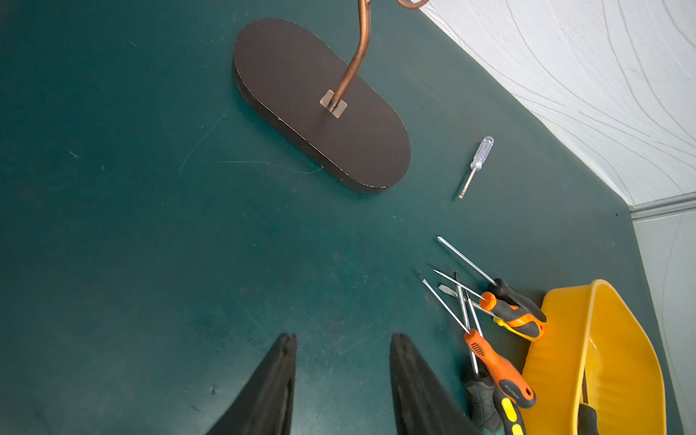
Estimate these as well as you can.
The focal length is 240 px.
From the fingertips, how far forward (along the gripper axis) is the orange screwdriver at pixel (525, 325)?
13.4cm.
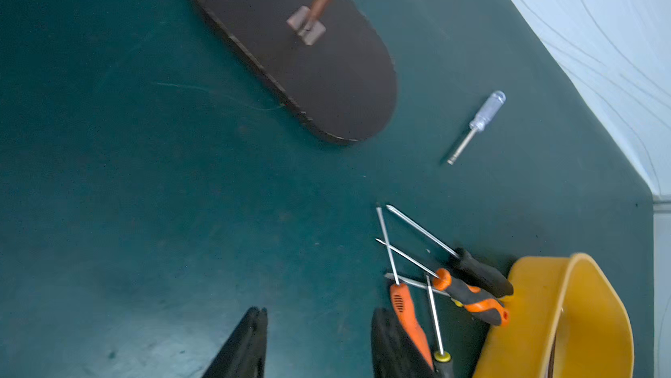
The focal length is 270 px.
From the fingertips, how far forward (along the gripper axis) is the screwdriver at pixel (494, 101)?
29.5cm.
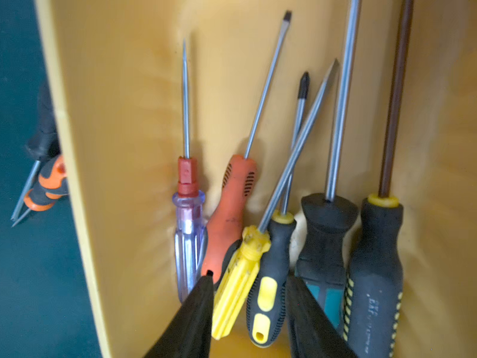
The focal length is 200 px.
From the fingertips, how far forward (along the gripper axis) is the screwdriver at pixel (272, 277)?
1.9cm.
